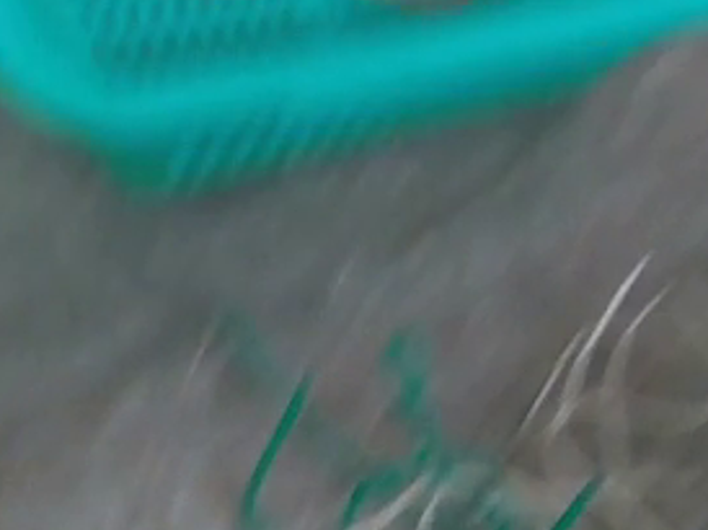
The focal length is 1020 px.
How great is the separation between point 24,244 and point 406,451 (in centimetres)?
13.7

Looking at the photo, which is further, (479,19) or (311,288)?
(311,288)

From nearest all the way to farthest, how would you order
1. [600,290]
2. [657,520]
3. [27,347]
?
[27,347] < [657,520] < [600,290]

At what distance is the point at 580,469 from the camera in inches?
12.90

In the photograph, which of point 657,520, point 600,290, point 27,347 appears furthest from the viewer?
point 600,290

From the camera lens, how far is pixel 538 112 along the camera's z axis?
1.266ft

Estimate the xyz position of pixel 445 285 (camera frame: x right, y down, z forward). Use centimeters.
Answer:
(3.1, 0.7, 34.5)

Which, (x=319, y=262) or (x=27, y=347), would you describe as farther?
(x=319, y=262)

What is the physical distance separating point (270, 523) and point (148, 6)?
0.187 m

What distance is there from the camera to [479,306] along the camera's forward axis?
0.344m

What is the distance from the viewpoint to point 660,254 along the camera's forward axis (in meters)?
0.371

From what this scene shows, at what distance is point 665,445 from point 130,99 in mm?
213

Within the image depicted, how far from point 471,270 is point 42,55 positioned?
17.3 cm

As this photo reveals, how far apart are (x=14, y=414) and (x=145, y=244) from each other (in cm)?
6.9

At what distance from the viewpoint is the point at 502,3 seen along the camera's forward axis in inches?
15.79

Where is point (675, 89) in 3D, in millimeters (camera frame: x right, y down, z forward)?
(126, -69, 406)

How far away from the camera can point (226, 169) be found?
0.325m

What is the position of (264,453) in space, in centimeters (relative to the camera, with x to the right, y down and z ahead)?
(-2.7, 5.7, 30.6)

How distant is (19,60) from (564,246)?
20.7cm

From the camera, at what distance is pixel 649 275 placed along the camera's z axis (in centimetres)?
36.6

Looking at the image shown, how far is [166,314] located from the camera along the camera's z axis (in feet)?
1.042

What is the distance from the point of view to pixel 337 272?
338 mm
